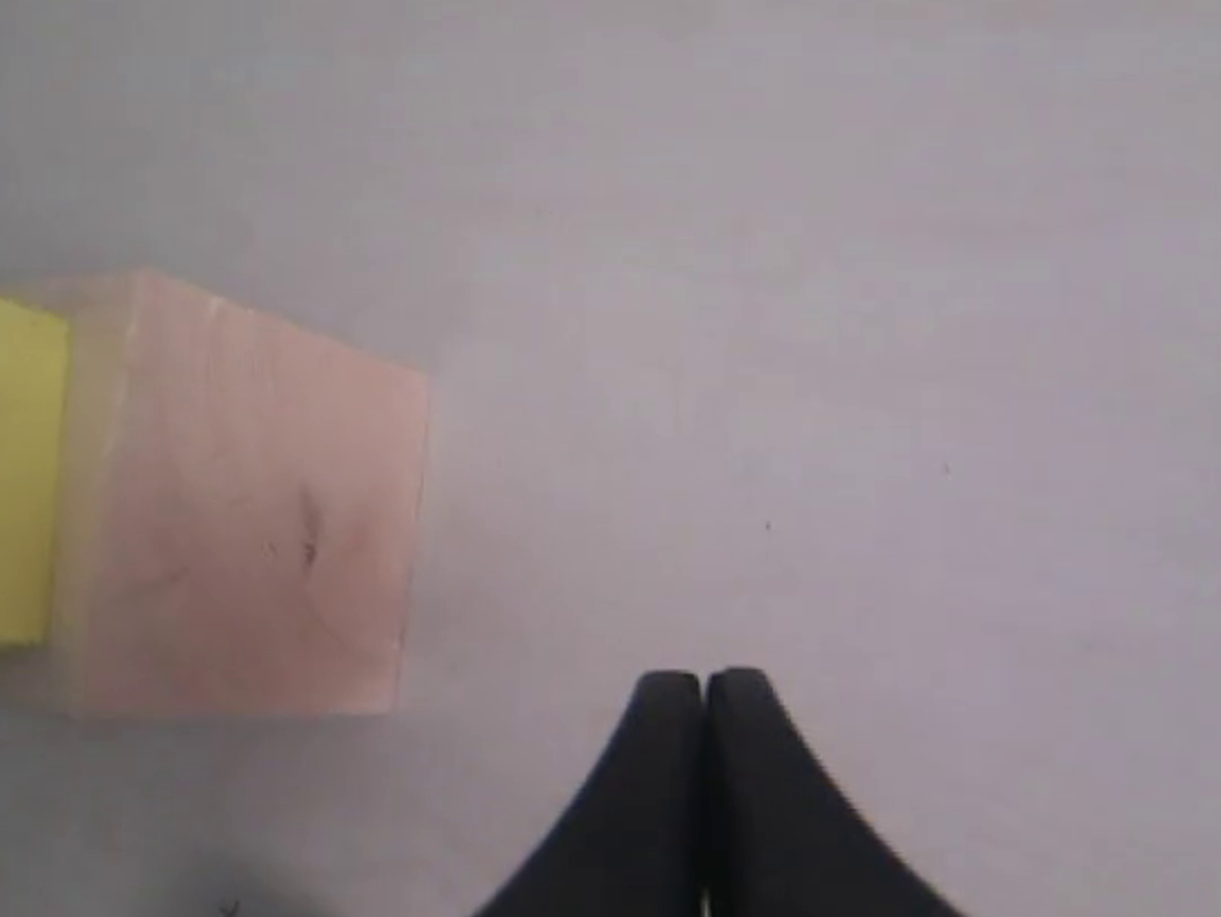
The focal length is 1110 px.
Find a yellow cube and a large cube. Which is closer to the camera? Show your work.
Yellow cube: pixel (12, 467), depth ≈ 19.6 cm
Large cube: pixel (230, 501), depth ≈ 22.0 cm
Depths: 19.6 < 22.0
Answer: yellow cube
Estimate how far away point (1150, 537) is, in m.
0.188
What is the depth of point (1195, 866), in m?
0.176
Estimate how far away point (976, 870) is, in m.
0.191
